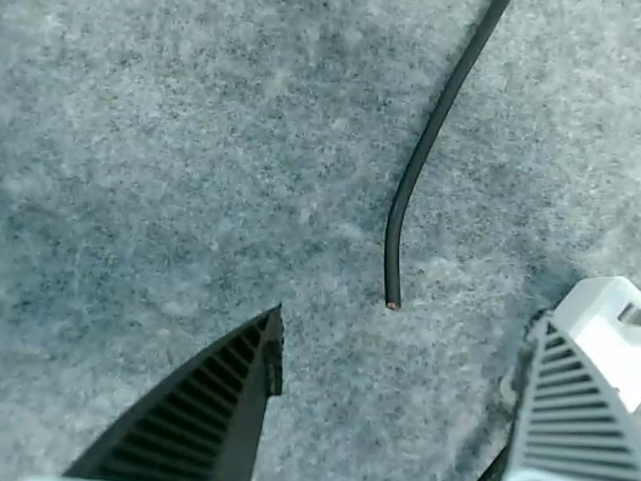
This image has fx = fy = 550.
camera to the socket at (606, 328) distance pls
16.7 centimeters

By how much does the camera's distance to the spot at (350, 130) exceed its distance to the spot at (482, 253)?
3.5 centimeters

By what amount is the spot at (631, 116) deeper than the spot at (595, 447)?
11.8 centimeters

